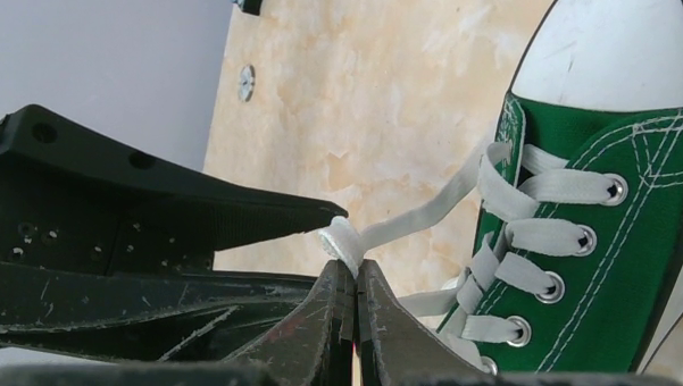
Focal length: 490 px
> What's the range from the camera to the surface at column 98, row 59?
0.607 meters
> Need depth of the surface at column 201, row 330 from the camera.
0.184 meters
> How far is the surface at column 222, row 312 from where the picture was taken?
0.180 meters
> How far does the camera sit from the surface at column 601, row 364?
0.147 meters
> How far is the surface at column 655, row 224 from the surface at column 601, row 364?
0.047 meters
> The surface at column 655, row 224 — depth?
0.136 meters
